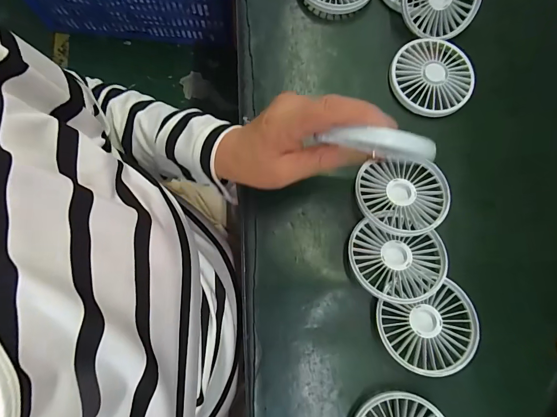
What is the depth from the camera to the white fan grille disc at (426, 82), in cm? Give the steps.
Opposite edges: (388, 77), (475, 77)
Actual size parallel to the image plane ~ 9.3 cm
Size in the image = 475 - 388 = 87 px
Focal length ~ 340 px
Depth = focal length * actual size / size in the image = 340 * 9.3 / 87 = 36.3 cm
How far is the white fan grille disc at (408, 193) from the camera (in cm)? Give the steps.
Opposite edges: (356, 197), (451, 197)
Actual size parallel to the image plane ~ 9.2 cm
Size in the image = 451 - 356 = 95 px
Depth = focal length * actual size / size in the image = 340 * 9.2 / 95 = 32.9 cm
